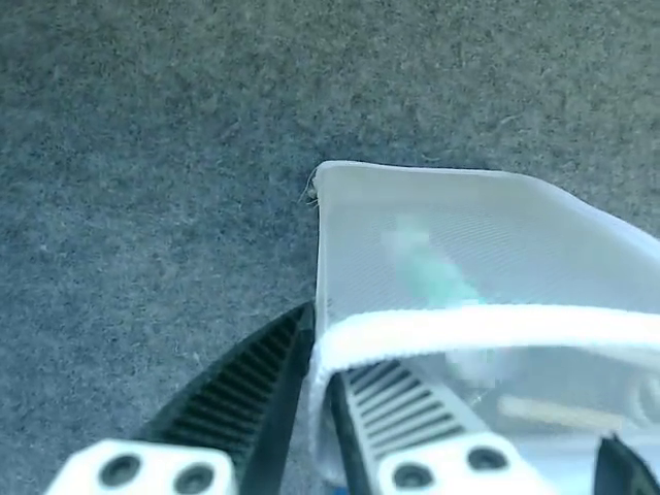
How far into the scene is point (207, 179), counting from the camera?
27.8 cm.

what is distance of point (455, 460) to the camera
7.3 cm.

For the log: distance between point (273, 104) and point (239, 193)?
5.7 cm.

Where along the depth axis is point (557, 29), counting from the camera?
29.1 cm.

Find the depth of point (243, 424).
8.8 cm.

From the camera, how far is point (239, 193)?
27.9 cm.

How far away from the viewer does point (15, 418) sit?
26.8 cm.

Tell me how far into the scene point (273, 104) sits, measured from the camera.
28.0 cm.

